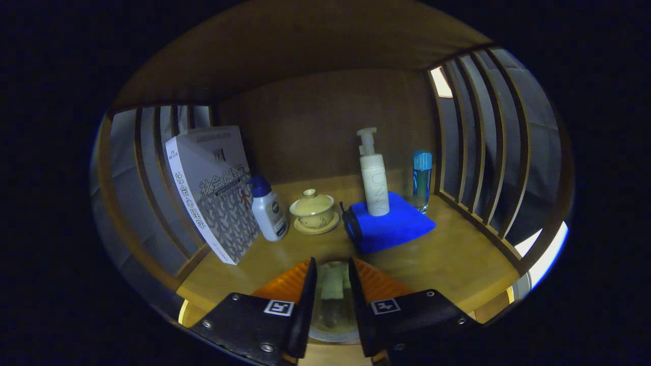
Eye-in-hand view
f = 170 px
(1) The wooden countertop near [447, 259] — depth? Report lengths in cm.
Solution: 17.4
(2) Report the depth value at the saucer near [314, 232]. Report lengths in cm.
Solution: 28.3
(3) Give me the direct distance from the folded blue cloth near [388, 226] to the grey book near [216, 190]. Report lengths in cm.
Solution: 28.3
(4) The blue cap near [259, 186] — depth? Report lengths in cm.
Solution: 25.2
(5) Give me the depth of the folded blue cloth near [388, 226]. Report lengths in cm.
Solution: 25.6
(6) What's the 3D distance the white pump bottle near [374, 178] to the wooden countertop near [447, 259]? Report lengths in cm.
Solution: 19.7
